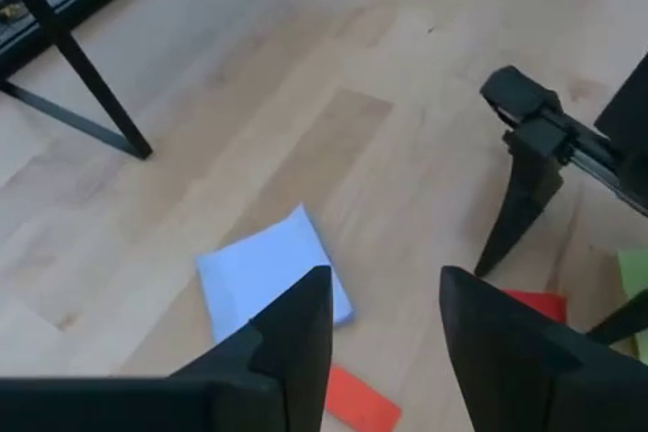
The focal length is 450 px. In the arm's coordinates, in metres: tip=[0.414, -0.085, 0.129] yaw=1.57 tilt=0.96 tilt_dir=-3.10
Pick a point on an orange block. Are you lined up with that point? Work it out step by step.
Orange block: pixel (358, 405)
Spot straight below the gripper: (386, 402)
Error right in the picture ≈ -0.014 m
Error up in the picture ≈ -0.001 m
Picture right, in the arm's axes = (cos(yaw), sin(yaw)) = (cos(1.57), sin(1.57)) = (0.001, 1.000)
Picture up, in the arm's axes = (-sin(yaw), cos(yaw)) = (-1.000, 0.001)
Move = error right × picture right + error up × picture up = -0.014 × (0.001, 1.000) + (-0.001) × (-1.000, 0.001) = (0.001, -0.014) m
Target = tip + move = (0.414, -0.085) + (0.001, -0.014) = (0.415, -0.099) m
Distance to move = √(0.001² + (-0.014)²) = 0.014 m
Lined up (within 0.02 m)? 0.014 < 0.02, so yes
